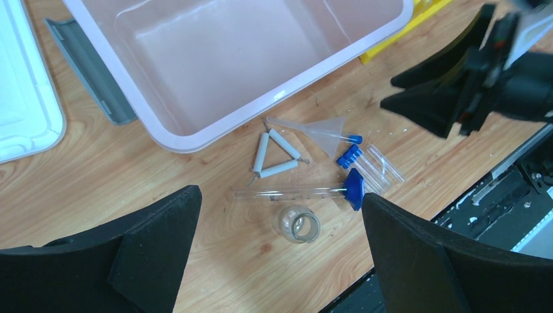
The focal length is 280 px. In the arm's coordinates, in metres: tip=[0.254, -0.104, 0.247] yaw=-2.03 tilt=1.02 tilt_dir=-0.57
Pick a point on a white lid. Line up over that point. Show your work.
White lid: at (31, 114)
Spot straight below the gripper: (249, 196)
Gap right in the picture ≈ -0.263 m
Gap up in the picture ≈ 0.088 m
Picture right, in the arm's axes = (cos(yaw), sin(yaw)) = (cos(-2.03), sin(-2.03)) = (-0.443, -0.896)
Picture up, in the arm's axes = (-sin(yaw), cos(yaw)) = (0.896, -0.443)
Move = gap right × picture right + gap up × picture up = -0.263 × (-0.443, -0.896) + 0.088 × (0.896, -0.443) = (0.195, 0.197) m
Target = tip + move = (0.254, -0.104) + (0.195, 0.197) = (0.449, 0.093) m
Distance to move = √(0.195² + 0.197²) = 0.277 m
Already lined up (within 0.02 m)? 0.277 ≥ 0.02, so no
